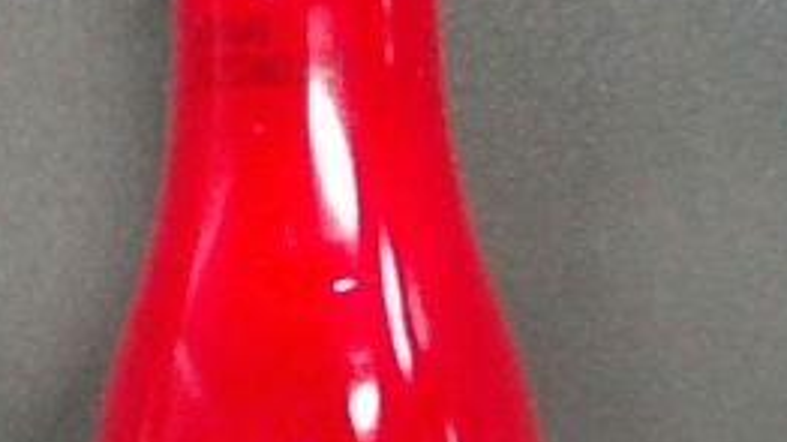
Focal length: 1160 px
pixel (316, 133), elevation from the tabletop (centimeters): 4.0
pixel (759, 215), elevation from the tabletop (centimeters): 0.0
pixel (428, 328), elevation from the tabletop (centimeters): 4.3
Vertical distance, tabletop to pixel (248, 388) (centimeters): 4.6
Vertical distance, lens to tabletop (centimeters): 14.9
